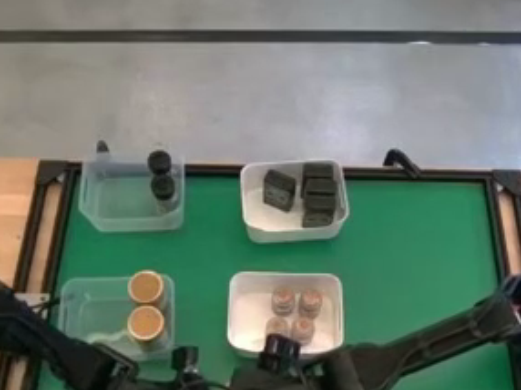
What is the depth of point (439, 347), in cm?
66.7
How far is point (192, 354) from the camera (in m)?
0.92
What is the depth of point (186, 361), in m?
0.92
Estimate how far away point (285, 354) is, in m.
0.84
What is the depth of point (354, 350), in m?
0.69
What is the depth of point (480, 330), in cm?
65.8
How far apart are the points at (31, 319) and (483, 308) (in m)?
0.55
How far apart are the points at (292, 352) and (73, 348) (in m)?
0.31
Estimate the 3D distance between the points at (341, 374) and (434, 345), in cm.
11.2
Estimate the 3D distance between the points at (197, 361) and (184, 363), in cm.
2.0
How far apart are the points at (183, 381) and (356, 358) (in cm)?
29.8
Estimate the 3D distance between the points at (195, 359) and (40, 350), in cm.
25.2
